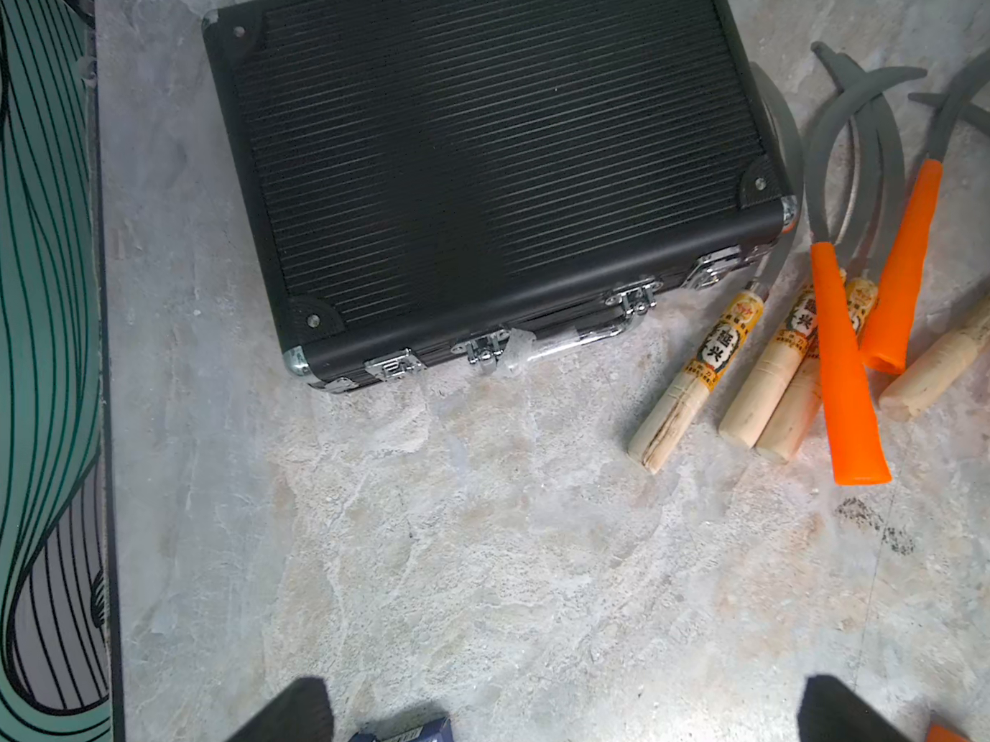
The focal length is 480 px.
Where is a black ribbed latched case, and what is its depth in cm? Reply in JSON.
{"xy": [502, 149], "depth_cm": 27.0}
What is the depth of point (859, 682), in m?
0.310
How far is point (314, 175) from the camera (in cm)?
26.3
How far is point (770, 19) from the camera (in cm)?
35.4
